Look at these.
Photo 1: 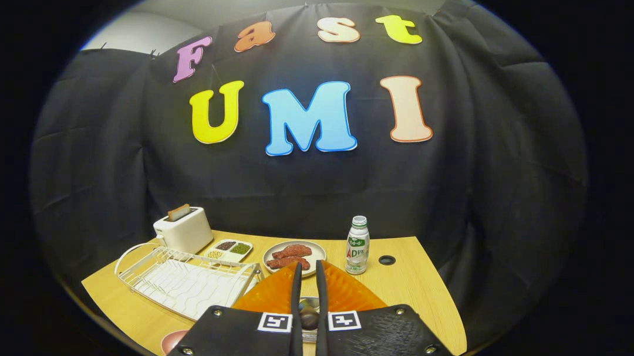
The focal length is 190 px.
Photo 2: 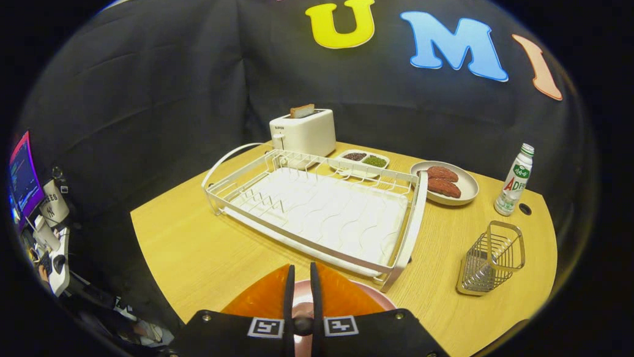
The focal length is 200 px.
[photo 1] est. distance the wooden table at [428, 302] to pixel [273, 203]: 67.7 centimeters
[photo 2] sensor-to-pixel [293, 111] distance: 57.7 centimeters
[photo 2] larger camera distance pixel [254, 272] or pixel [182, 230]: Pixel [182, 230]
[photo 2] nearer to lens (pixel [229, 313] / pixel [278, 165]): Pixel [229, 313]
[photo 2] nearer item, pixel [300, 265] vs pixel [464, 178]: Pixel [300, 265]
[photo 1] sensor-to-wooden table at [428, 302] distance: 30.4 centimeters
